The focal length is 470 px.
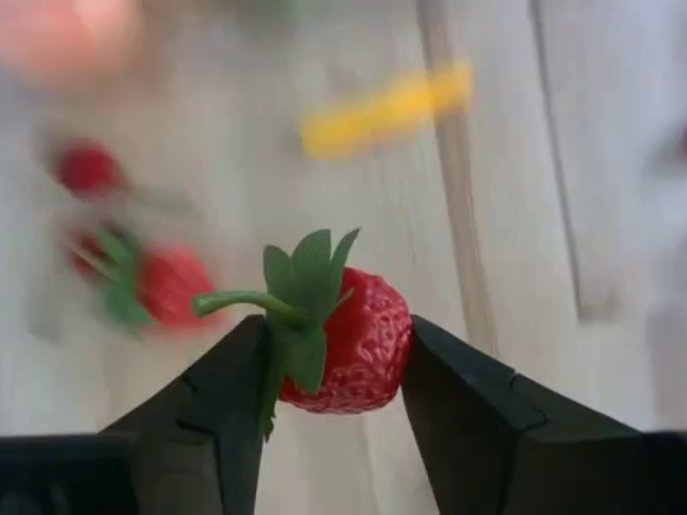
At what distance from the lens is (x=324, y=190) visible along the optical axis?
0.574ft

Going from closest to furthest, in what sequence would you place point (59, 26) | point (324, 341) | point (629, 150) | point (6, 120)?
point (324, 341), point (59, 26), point (6, 120), point (629, 150)

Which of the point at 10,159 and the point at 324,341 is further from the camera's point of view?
the point at 10,159

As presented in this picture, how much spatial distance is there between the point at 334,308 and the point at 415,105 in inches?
4.19

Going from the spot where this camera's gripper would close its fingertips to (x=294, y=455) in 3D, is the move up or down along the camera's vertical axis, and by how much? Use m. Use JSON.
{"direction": "down", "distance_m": 0.057}

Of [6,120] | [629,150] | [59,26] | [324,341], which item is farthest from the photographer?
[629,150]

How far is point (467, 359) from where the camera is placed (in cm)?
8.4

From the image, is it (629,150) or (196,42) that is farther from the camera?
(629,150)

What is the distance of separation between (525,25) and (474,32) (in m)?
0.020

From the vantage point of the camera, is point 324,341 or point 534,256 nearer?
point 324,341

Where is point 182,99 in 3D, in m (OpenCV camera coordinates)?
(-0.060, -0.059, 0.168)

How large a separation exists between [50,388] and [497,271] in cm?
17.4

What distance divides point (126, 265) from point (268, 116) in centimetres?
7.4

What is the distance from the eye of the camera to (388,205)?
0.178m

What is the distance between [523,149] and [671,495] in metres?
0.160

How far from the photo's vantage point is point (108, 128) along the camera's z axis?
0.165 meters

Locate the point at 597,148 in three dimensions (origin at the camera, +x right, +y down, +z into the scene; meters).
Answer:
(0.097, -0.042, 0.188)

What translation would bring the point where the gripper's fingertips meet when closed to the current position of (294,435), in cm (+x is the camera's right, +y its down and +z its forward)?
(-1.9, 4.9, 6.5)

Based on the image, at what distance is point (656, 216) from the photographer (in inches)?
7.51

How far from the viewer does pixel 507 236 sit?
18.4 centimetres

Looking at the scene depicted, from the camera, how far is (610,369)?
18.9 cm

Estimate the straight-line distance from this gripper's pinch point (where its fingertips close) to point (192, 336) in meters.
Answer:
0.083

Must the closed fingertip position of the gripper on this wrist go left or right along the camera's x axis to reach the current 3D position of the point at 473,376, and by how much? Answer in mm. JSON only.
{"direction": "right", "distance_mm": 21}

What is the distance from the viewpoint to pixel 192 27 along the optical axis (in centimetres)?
16.8

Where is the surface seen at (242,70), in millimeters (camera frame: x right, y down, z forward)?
(-38, -70, 171)

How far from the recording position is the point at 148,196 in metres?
0.167

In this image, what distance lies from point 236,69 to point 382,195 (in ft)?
0.237
